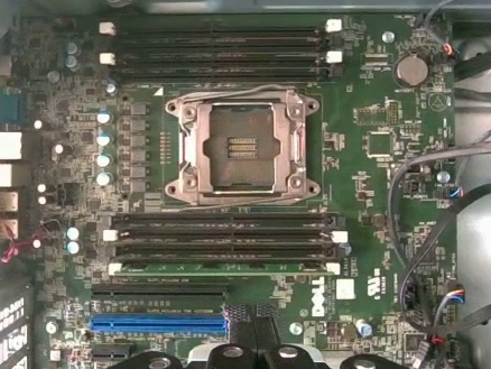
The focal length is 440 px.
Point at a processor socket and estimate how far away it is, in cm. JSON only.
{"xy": [241, 138], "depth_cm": 29.7}
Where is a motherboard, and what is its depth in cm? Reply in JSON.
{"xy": [215, 156], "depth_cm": 29.7}
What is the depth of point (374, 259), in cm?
29.5
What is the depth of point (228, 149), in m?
0.297
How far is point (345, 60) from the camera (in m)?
0.300
